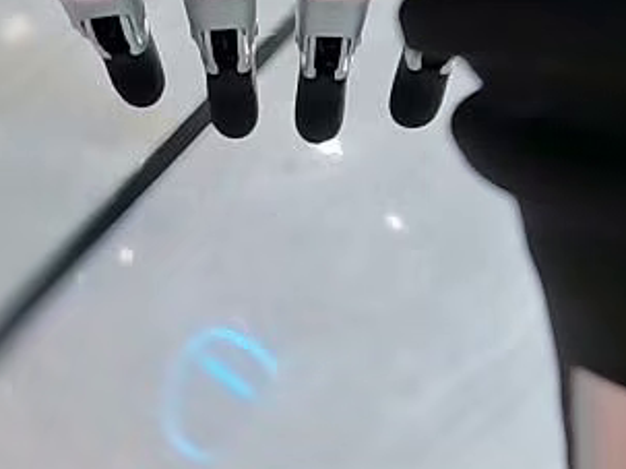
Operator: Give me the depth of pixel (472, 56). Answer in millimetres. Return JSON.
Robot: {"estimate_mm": 67}
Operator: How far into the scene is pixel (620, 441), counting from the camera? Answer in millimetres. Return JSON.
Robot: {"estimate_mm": 85}
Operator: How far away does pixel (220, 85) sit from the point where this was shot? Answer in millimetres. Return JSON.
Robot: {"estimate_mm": 154}
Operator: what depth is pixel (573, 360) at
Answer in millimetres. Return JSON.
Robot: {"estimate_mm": 85}
